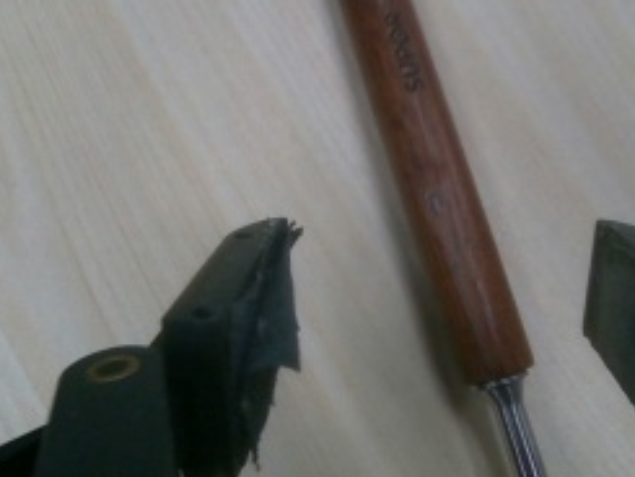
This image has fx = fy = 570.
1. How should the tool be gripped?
Close the jaws gently around the sides of its wooden handle, keeping clear of the thin metal shaft.
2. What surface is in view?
It is a pale surface with a light wood grain.
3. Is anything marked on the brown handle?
Yes, dark lettering is marked near the upper end of the handle.
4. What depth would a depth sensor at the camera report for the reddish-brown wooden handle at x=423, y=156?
About 4.9 inches.
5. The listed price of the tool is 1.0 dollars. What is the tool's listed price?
The tool's listed price is 1.0 dollars.
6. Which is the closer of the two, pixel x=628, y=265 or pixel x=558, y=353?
Pixel x=628, y=265, I think.
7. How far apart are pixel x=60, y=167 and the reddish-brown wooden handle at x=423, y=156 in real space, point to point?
roughly 3.6 inches
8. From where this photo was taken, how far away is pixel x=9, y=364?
Around 5.6 inches.
